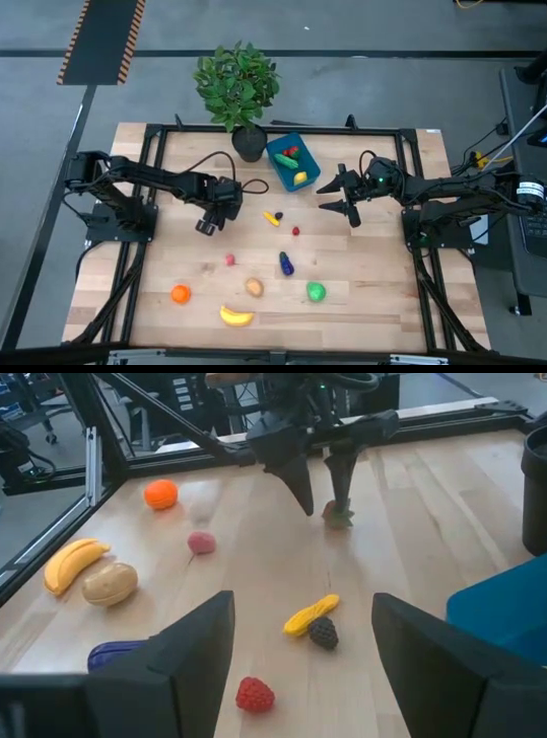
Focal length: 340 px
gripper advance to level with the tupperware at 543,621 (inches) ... 5.1
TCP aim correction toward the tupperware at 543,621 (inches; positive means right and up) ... (7.8, -3.1)
